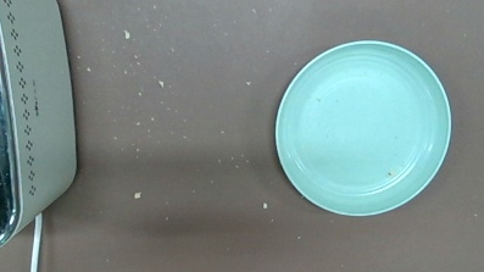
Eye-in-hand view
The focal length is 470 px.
1. Gust hitting the plate @ x=363, y=121 on its centre-facing side: would it move right or left in the photo?
right
2. If this photo were printed and then turned round through a half circle, which side would the plate @ x=363, y=121 be on, left or right?
left
